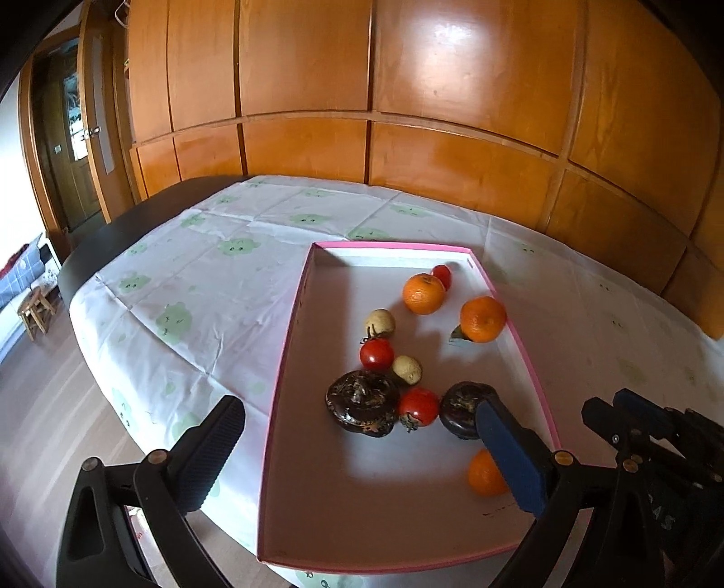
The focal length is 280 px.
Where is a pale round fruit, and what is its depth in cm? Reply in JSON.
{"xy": [406, 366], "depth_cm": 19.4}
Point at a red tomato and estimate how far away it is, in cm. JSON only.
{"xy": [375, 354], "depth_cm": 20.0}
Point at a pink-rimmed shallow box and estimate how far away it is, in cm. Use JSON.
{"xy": [348, 503], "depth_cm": 14.2}
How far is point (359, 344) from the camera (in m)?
0.23
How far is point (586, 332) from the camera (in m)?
0.26
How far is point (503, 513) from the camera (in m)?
0.13
